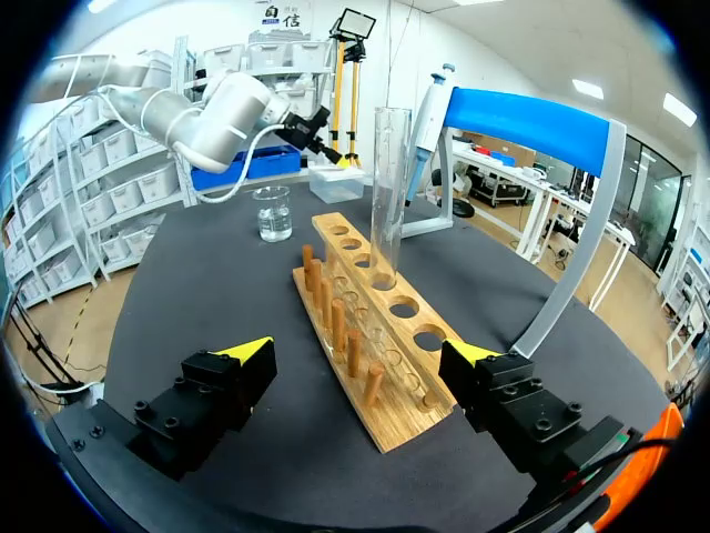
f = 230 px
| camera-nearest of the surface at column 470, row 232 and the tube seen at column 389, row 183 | tube seen at column 389, row 183 |
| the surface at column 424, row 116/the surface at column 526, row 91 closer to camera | surface at column 424, row 116 |
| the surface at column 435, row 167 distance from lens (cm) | 277.9 |
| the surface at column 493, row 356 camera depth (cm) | 7.2 |
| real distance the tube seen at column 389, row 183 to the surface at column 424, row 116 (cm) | 22.1 |
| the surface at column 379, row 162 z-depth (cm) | 12.3 |
